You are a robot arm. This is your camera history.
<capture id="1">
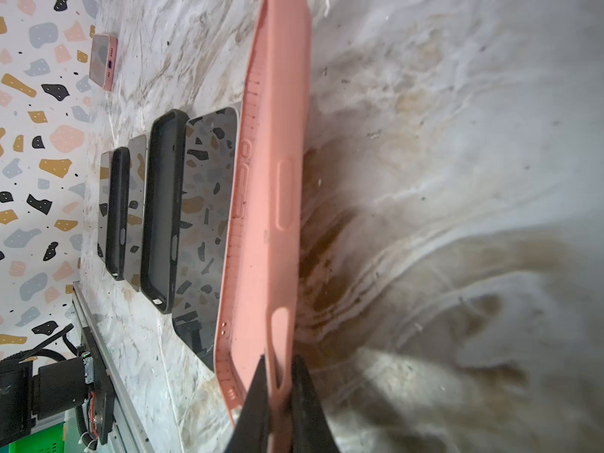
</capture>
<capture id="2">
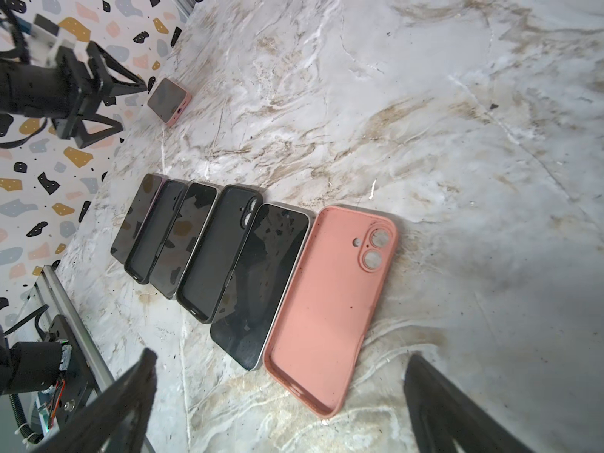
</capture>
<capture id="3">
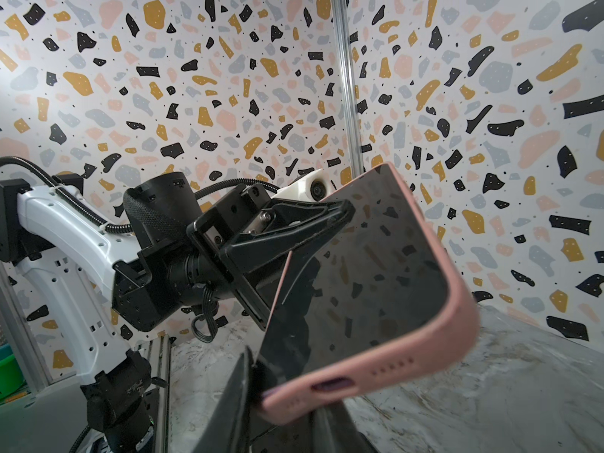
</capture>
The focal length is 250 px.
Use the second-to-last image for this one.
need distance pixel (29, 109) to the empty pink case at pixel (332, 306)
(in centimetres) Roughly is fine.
I'd say 41 cm.
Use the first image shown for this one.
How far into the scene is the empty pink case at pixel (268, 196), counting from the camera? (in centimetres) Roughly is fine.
Depth: 7 cm.
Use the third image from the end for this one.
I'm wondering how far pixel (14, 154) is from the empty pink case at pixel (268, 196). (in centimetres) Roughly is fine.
That's roughly 72 cm.
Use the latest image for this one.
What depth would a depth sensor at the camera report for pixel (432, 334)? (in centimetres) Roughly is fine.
Maybe 6 cm.
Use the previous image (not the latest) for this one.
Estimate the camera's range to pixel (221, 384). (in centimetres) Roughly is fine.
It's 24 cm away.
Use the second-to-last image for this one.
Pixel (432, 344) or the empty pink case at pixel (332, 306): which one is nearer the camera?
Pixel (432, 344) is nearer.
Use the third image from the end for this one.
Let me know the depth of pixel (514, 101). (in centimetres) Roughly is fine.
Close to 7 cm.
